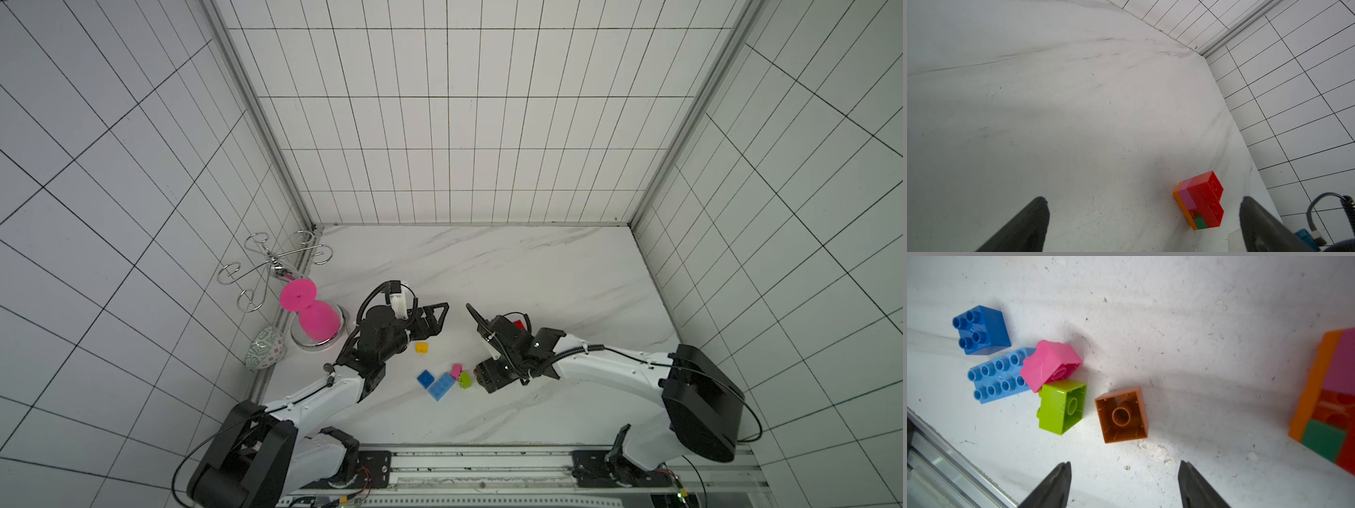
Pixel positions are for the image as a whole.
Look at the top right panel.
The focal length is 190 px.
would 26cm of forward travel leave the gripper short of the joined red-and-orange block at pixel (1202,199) no
